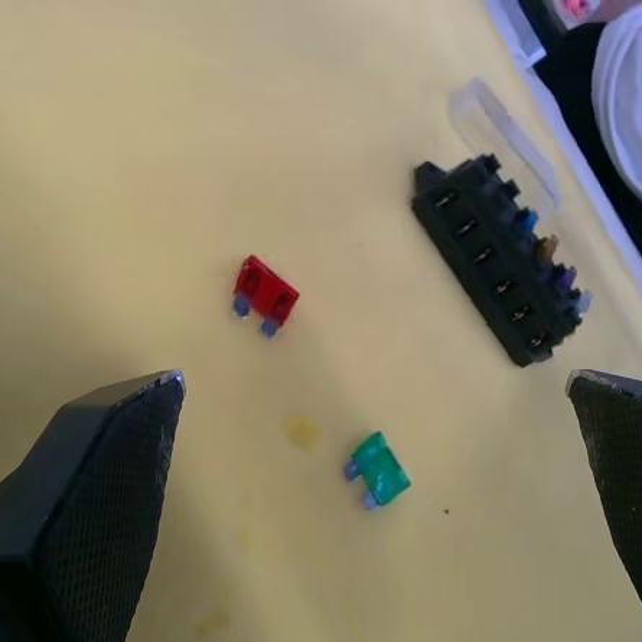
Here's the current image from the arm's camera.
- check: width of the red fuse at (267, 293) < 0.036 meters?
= Yes.
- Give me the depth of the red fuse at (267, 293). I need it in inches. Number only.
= 6
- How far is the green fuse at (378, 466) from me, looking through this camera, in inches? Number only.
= 6
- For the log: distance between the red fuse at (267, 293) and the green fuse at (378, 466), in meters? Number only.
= 0.05
